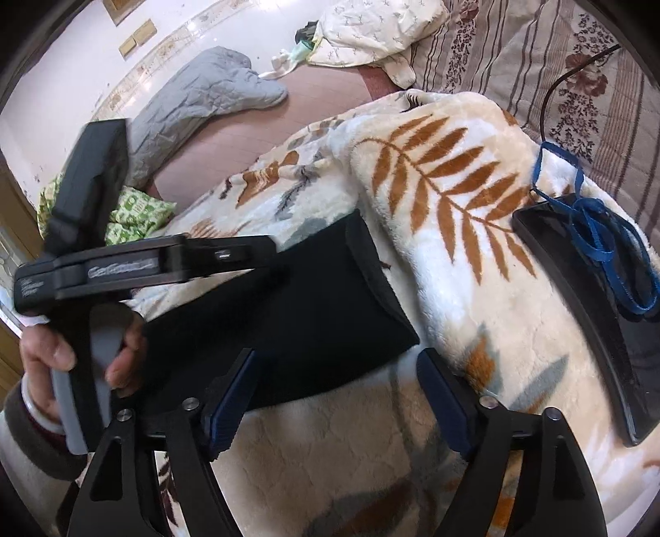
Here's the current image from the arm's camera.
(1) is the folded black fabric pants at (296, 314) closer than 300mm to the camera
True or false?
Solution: True.
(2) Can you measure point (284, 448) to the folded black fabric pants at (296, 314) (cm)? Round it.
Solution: About 8cm, straight-line.
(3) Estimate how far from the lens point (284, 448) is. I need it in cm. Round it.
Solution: About 11cm from the camera.
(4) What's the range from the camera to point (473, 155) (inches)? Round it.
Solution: I'd say 6in.
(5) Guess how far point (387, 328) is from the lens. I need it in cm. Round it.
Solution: Looks like 12cm.
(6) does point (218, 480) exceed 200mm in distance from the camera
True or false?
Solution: False.
